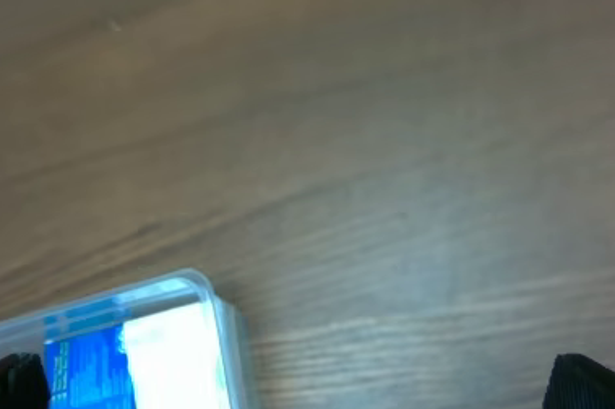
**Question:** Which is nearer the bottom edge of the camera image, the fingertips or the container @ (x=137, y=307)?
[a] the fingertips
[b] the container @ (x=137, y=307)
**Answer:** a

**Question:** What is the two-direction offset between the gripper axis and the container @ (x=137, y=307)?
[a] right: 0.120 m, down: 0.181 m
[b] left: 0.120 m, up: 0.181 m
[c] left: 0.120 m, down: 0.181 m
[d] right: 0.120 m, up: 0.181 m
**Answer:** c

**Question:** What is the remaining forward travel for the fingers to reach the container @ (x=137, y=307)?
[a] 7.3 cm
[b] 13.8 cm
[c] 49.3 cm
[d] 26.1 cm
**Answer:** d

